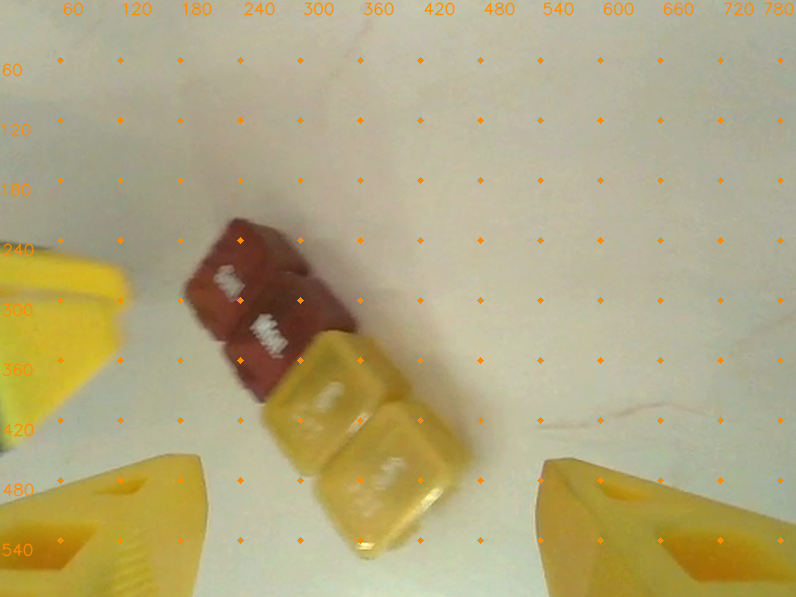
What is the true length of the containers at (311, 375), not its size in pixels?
Roughly 4.3 centimetres.
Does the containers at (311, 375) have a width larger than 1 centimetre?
Yep.
